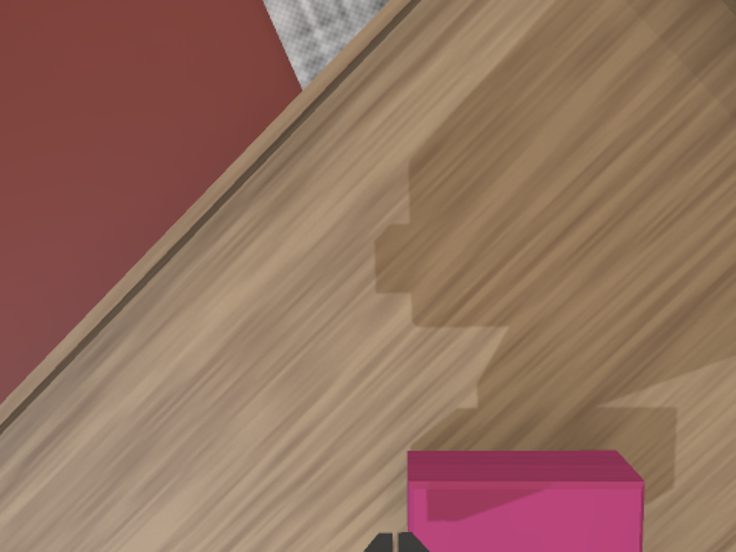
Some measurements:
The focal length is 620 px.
The depth of the tray at 479,299 is 15.8 cm.
The camera is separated from the block at 525,502 by 14.1 cm.
The camera sees point 721,186 at a depth of 15.3 cm.
